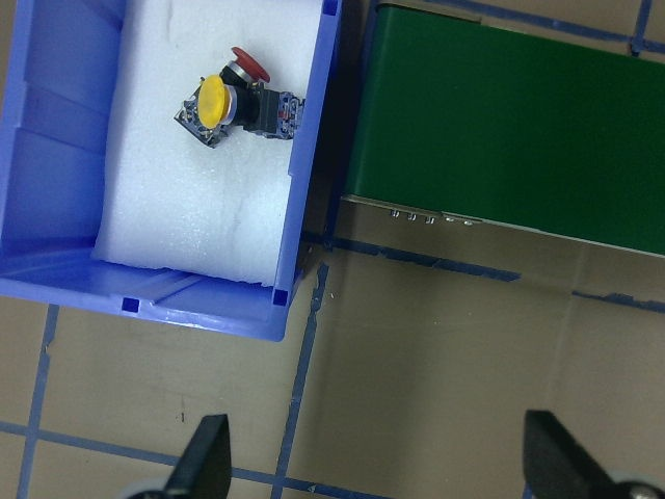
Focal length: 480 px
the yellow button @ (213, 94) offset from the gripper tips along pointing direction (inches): 9
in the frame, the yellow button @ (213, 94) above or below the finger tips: above
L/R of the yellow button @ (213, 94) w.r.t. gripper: left
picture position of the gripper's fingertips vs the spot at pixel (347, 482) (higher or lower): higher
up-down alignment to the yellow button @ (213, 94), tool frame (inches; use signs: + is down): -6
